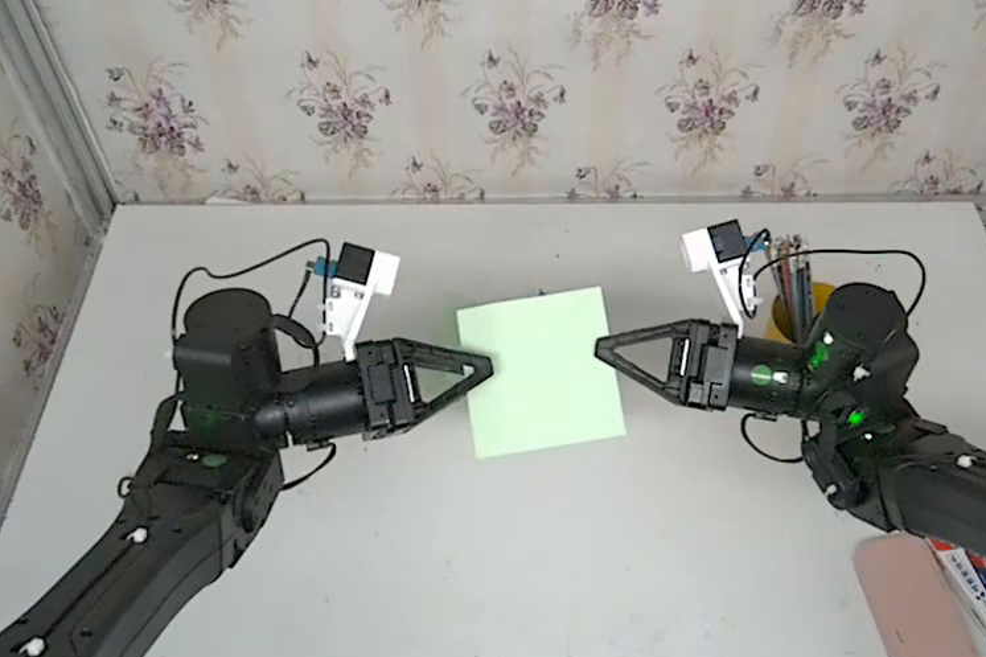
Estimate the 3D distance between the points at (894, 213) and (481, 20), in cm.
59.6
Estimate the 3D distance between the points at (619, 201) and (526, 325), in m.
0.534
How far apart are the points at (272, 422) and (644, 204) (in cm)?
70.2
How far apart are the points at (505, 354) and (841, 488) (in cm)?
26.6
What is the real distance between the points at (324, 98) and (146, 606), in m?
0.760
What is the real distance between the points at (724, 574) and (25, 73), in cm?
91.4
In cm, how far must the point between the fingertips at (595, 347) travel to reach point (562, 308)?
4.0
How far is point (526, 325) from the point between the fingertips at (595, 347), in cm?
5.8
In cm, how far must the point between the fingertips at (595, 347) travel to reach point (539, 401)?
6.1
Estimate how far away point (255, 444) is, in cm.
65.4
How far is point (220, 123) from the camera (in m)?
1.179
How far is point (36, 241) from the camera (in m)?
1.119
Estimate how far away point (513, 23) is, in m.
1.094
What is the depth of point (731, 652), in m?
0.876
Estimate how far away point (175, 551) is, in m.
0.561
